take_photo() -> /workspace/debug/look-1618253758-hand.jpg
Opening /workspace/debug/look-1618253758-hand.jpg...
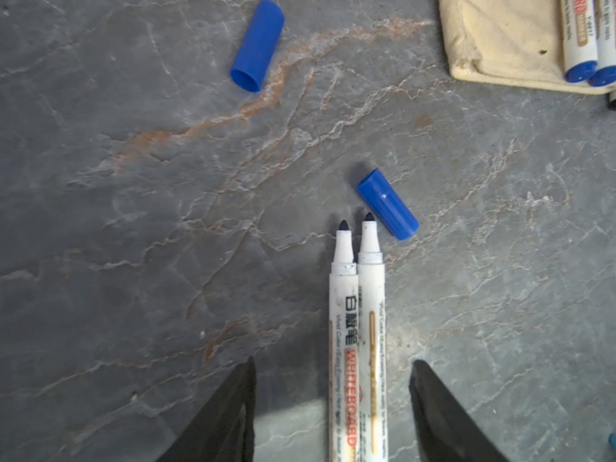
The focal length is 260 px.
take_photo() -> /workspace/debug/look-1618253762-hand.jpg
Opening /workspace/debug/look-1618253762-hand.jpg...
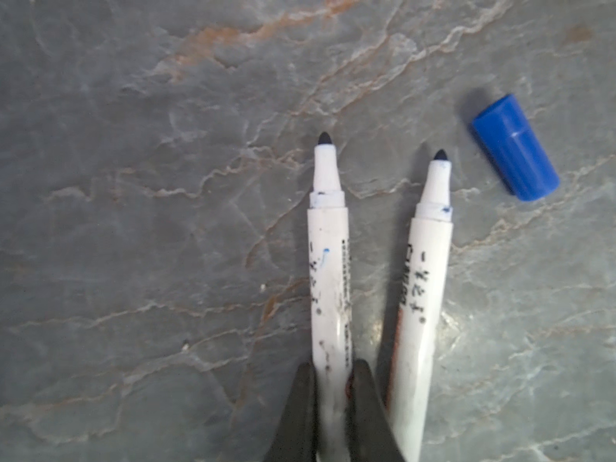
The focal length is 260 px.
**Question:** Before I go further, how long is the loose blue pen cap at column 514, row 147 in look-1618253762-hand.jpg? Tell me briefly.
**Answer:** close to 3.5 cm

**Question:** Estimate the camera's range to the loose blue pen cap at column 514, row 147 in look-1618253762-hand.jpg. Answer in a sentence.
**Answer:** That's 8.8 cm.

